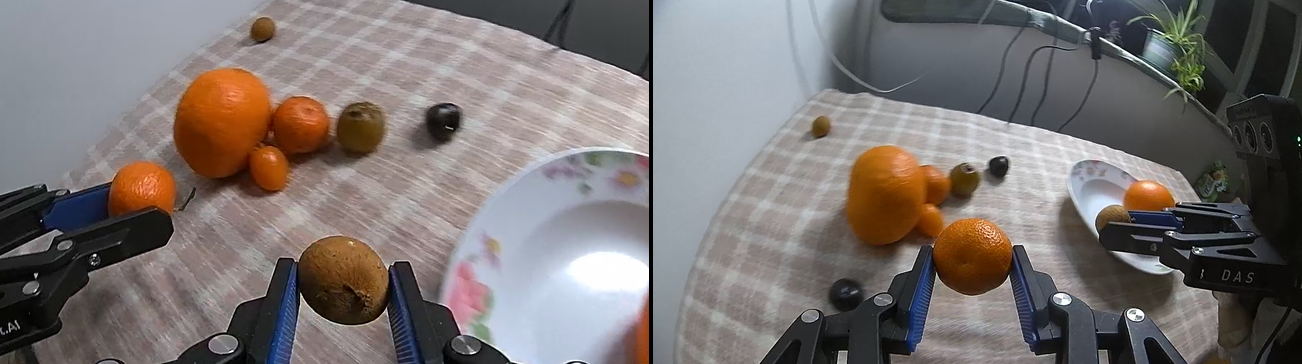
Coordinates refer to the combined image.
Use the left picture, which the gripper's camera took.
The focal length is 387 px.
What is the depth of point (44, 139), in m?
0.307
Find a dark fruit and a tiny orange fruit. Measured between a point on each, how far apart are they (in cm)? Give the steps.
Dark fruit: pixel (443, 121), depth ≈ 23.2 cm
Tiny orange fruit: pixel (269, 167), depth ≈ 23.9 cm
Gap in the image plane ≈ 11.2 cm
Depth gap = 23.9 - 23.2 = 0.7 cm
Total distance = sqrt(gap in the image plane^2 + depth gap^2) = sqrt(11.2^2 + 0.7^2) = 11.2 cm
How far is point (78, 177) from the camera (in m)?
0.304
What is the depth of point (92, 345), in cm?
19.4
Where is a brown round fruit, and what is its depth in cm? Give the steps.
Position in the image: (344, 288)
Edges: (298, 280), (388, 280)
Span in the image = 388 - 298 = 90 px
Actual span ≈ 2.7 cm
Distance from the camera = focal length * actual span / span in the image = 387 * 2.7 / 90 = 11.6 cm
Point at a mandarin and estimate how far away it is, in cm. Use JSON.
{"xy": [141, 189], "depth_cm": 15.3}
